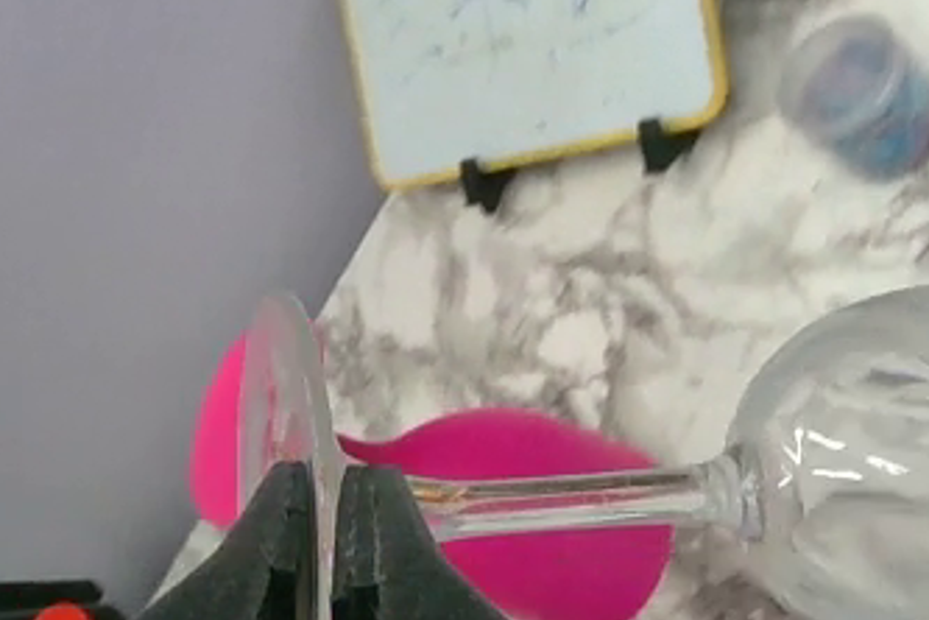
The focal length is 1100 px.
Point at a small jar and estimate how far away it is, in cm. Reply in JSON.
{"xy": [855, 90], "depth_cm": 49.2}
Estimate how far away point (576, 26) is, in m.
0.639
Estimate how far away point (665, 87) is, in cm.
60.2
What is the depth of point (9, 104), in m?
0.746
